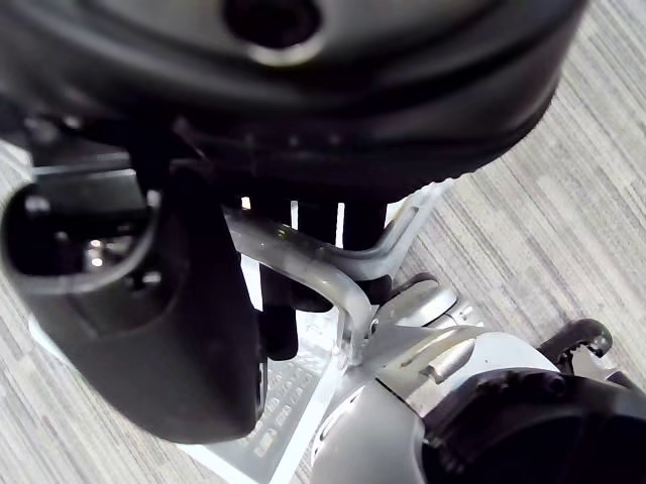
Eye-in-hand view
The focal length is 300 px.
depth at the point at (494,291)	599 millimetres.
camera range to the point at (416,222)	100 millimetres.
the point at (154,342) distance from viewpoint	52 millimetres.
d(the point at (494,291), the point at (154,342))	656 millimetres.
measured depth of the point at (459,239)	605 millimetres.
